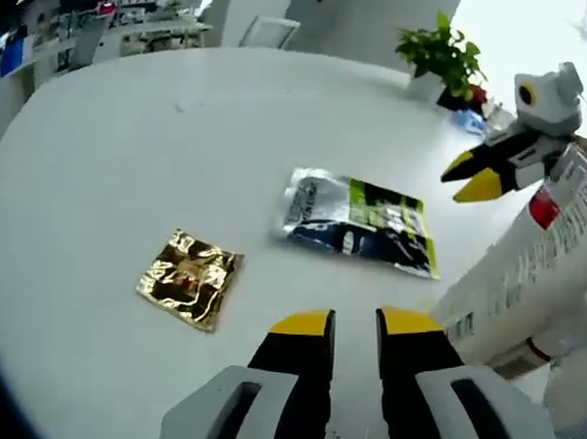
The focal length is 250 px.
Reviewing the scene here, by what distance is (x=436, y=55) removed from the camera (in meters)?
0.630

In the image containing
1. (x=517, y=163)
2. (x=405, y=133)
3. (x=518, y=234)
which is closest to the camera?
(x=518, y=234)

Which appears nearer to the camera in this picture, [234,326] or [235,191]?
[234,326]

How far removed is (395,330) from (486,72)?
2321 mm

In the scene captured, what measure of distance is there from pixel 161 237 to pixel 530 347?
249 mm

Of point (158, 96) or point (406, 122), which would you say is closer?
point (158, 96)

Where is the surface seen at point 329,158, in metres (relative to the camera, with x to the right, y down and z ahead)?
(0.045, -0.078, 0.311)

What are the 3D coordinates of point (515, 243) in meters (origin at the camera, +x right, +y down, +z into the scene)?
(0.118, 0.016, 0.097)

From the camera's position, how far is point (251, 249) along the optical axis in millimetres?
192

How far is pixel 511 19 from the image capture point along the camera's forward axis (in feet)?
3.055

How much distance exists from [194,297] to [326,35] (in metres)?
2.972

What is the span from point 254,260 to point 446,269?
177mm

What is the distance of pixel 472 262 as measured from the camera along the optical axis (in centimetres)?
22.0

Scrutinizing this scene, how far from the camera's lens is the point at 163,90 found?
0.383m

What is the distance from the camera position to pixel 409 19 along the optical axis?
1586 millimetres

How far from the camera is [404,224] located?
24.2 cm

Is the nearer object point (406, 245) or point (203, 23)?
point (406, 245)

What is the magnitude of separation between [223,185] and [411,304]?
198 millimetres

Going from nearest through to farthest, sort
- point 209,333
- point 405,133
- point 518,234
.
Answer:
point 518,234 < point 209,333 < point 405,133

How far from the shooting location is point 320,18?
2.179 metres

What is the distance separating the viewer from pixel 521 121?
0.588ft

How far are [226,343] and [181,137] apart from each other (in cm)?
24.9

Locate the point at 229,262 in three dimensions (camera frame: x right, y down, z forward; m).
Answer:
(-0.047, 0.032, 0.180)
